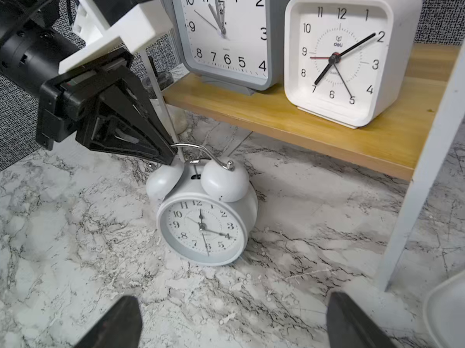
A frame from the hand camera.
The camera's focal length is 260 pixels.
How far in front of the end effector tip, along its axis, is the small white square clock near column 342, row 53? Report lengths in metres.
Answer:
0.149
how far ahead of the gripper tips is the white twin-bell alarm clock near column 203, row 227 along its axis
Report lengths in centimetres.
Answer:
16.5
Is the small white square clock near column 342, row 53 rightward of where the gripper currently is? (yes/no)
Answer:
Yes
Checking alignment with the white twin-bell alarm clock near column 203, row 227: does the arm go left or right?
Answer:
left
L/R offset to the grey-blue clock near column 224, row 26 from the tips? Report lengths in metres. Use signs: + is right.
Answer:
-0.012
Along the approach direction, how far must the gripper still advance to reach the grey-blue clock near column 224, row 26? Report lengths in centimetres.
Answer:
24.6
